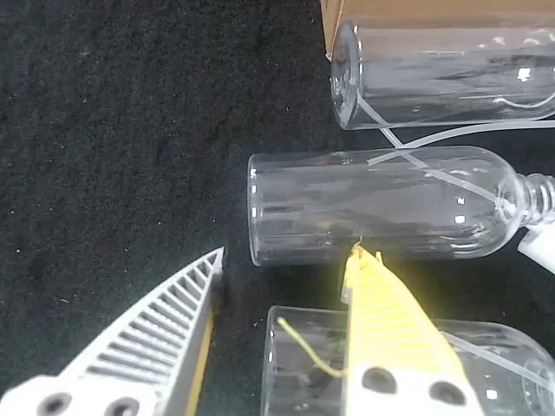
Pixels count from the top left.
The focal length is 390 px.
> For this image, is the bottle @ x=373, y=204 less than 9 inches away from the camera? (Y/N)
Y
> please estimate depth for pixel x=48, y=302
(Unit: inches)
Around 7 inches
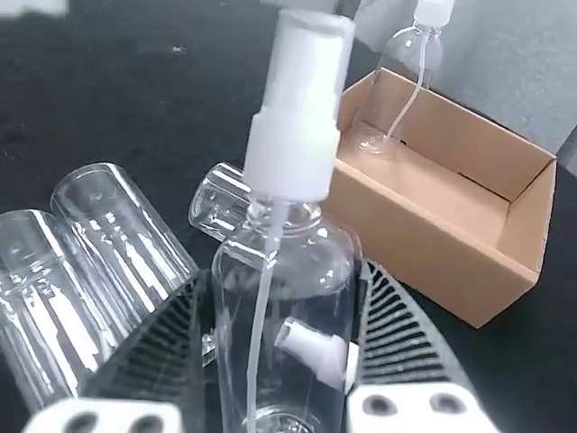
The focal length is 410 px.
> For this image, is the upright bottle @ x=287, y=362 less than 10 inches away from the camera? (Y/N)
Y
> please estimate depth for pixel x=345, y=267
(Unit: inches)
Around 5 inches
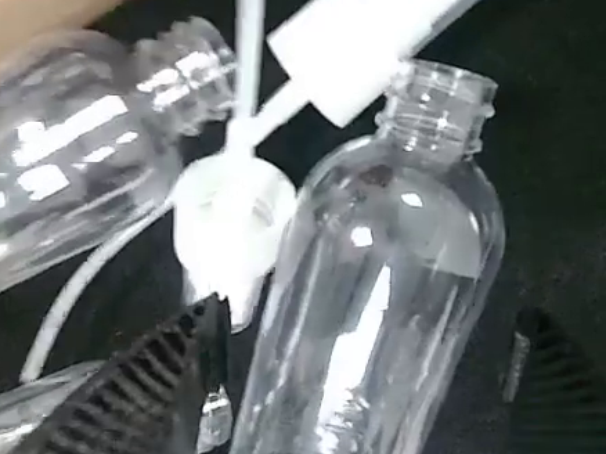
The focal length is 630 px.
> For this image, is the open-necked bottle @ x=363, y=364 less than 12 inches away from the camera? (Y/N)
Y
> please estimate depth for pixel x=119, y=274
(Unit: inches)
Around 7 inches
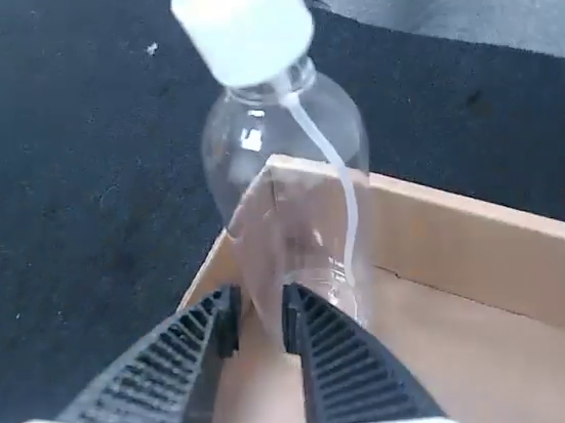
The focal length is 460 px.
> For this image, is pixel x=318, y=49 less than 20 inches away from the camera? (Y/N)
Y
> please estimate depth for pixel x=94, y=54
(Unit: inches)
Around 11 inches
